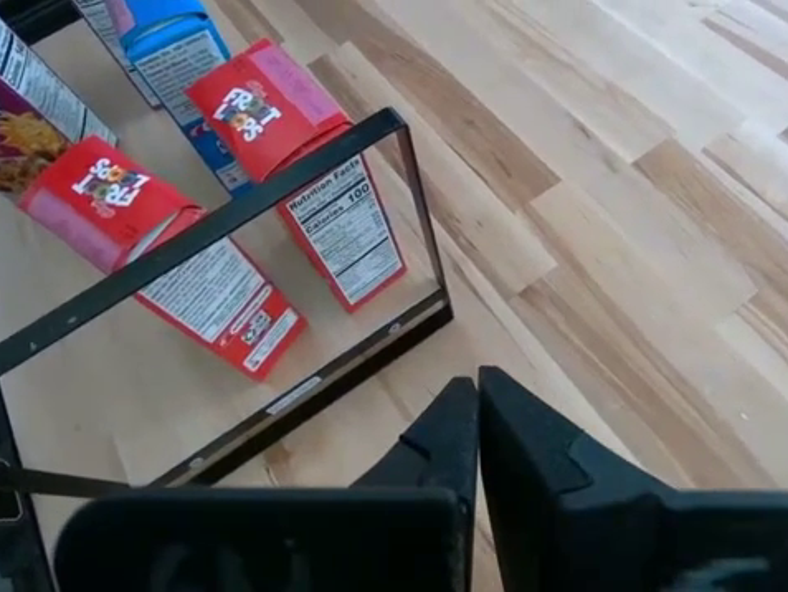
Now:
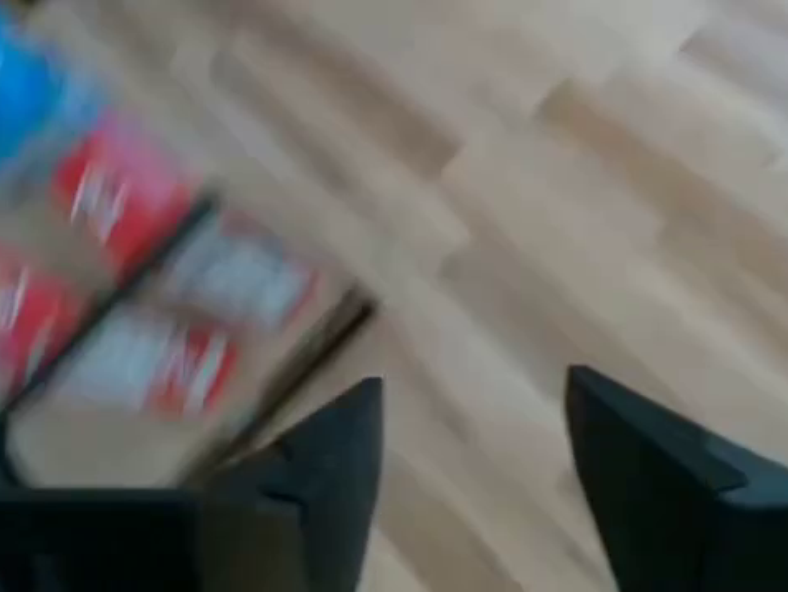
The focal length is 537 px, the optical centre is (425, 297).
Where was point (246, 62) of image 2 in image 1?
[350, 67]
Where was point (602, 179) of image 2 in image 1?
[695, 235]
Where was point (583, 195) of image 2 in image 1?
[676, 247]
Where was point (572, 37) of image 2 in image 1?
[676, 105]
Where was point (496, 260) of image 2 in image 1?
[580, 293]
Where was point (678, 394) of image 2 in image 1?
[762, 460]
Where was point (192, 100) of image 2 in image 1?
hidden
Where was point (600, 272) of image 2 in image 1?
[687, 322]
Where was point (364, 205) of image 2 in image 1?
[448, 217]
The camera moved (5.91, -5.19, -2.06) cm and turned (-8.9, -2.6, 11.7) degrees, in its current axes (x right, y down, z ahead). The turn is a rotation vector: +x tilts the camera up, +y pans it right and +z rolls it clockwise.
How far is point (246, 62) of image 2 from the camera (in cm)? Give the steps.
In image 1: (350, 67)
Lens distortion: small
Without the rotation = (350, 67) rotated by (8.9, 2.6, -11.7) degrees = (312, -17)
Shift in y = -17 - 62 = -79 px
Pixels from centre = -17 - 297 = -314 px
Depth = (focal length · move down - pixels from centre · move ahead) / shift = (537 · (-5.19) - (-314) · (-2.06)) / (-79) = (-2787.03 - 646.84) / (-79) = -3433.87 / (-79) = 43.5 cm
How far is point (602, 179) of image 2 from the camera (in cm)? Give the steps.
In image 1: (695, 235)
Lens distortion: small
Without the rotation = (695, 235) rotated by (8.9, 2.6, -11.7) degrees = (709, 86)
Shift in x = 709 - 602 = 107 px
Pixels from centre = 709 - 425 = 284 px
Depth = (focal length · move right - pixels from centre · move ahead) / shift = (537 · 5.91 - 284 · (-2.06)) / 107 = (3173.67 - (-585.04)) / 107 = 3758.71 / 107 = 35.1 cm
